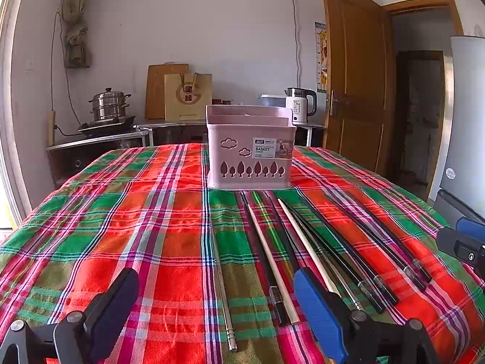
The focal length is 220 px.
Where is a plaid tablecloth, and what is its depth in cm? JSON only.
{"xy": [119, 231], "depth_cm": 25.9}
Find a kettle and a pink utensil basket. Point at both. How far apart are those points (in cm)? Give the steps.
Kettle: at (301, 109), depth ~ 122.9 cm
Pink utensil basket: at (250, 149), depth ~ 34.6 cm
Offset across the image ~ 70.3 cm
Depth offset = 122.9 - 34.6 = 88.3 cm
Total distance = sqrt(offset across the image**2 + depth offset**2) = sqrt(70.3**2 + 88.3**2) = 112.9 cm
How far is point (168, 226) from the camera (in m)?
0.270
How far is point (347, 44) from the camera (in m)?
1.040
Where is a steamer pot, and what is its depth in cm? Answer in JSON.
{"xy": [110, 105], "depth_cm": 122.0}
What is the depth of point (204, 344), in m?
0.134
